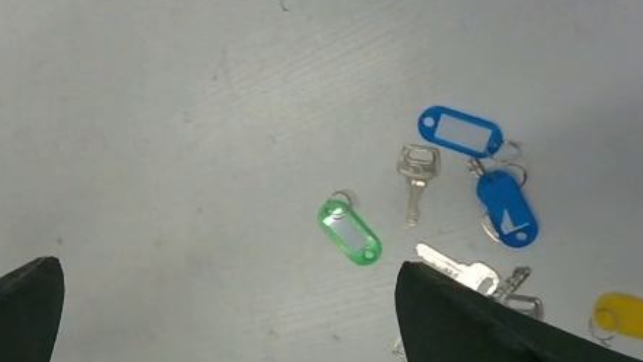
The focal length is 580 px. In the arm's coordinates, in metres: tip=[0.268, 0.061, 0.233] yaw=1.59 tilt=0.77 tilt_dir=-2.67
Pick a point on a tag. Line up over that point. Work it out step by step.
Tag: pixel (623, 314)
Going straight down, the gripper lands at: (376, 163)
Offset right in the image ≈ 0.144 m
Offset up in the image ≈ -0.079 m
Image right, in the arm's axes = (cos(yaw), sin(yaw)) = (cos(1.59), sin(1.59)) = (-0.019, 1.000)
Image up, in the arm's axes = (-sin(yaw), cos(yaw)) = (-1.000, -0.019)
Move = offset right * image right + offset up * image up = 0.144 * (-0.019, 1.000) + (-0.079) * (-1.000, -0.019) = (0.076, 0.146) m
Goal = tip + move = (0.268, 0.061) + (0.076, 0.146) = (0.344, 0.207) m
Distance to move = sqrt(0.076^2 + 0.146^2) = 0.165 m
Lined up before moving (within 0.02 m)? 0.165 >= 0.02, so no
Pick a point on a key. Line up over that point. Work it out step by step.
Key: pixel (419, 163)
Going straight down, the gripper lands at: (376, 163)
Offset right in the image ≈ 0.026 m
Offset up in the image ≈ 0.002 m
Image right, in the arm's axes = (cos(yaw), sin(yaw)) = (cos(1.59), sin(1.59)) = (-0.019, 1.000)
Image up, in the arm's axes = (-sin(yaw), cos(yaw)) = (-1.000, -0.019)
Move = offset right * image right + offset up * image up = 0.026 * (-0.019, 1.000) + 0.002 * (-1.000, -0.019) = (-0.002, 0.026) m
Goal = tip + move = (0.268, 0.061) + (-0.002, 0.026) = (0.266, 0.087) m
Distance to move = sqrt((-0.002)^2 + 0.026^2) = 0.026 m
Lined up before moving (within 0.02 m)? 0.026 >= 0.02, so no
